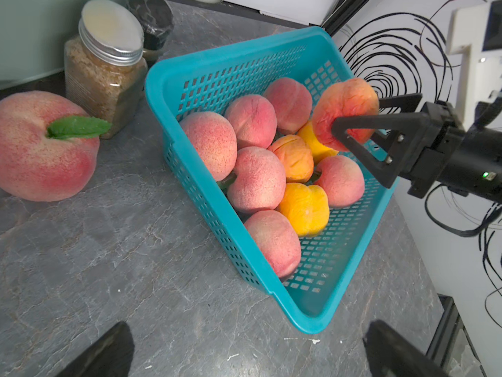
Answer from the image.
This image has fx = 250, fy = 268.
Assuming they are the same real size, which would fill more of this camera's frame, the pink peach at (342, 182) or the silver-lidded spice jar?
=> the silver-lidded spice jar
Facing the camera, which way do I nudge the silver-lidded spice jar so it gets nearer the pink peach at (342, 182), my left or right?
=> left
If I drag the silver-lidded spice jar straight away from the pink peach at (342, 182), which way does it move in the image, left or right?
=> left
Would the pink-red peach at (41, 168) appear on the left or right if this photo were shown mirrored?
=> right
